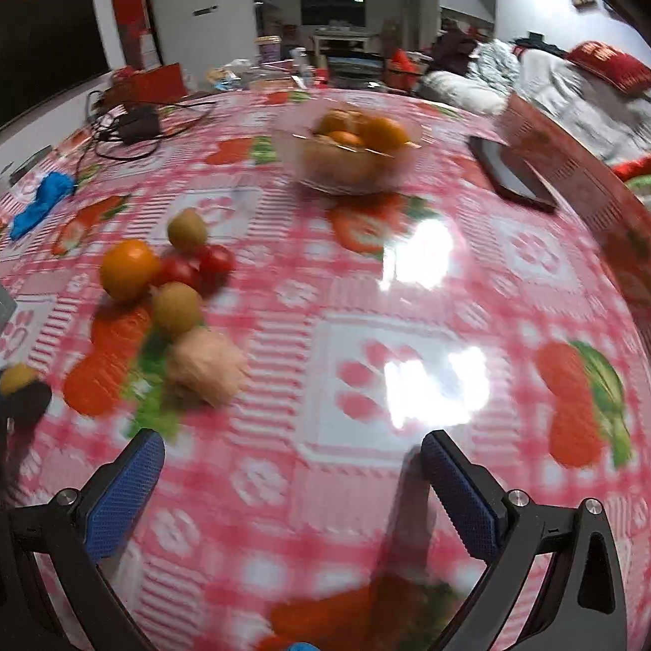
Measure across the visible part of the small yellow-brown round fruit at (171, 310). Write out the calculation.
Real size ≈ 2.5 cm
Opposite edges: (154, 322), (198, 293)
Size in the image = sqrt((198 - 154)^2 + (322 - 293)^2) = 53 px
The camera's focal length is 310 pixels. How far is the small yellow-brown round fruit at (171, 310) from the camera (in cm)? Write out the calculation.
Depth = focal length * real size / size in the image = 310 * 2.5 / 53 = 14.6 cm
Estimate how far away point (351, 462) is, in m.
0.112
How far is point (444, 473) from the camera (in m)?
0.087
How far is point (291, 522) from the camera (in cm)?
10.0
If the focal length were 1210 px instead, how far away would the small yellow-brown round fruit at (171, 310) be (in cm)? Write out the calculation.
Depth = focal length * real size / size in the image = 1210 * 2.5 / 53 = 57.1 cm
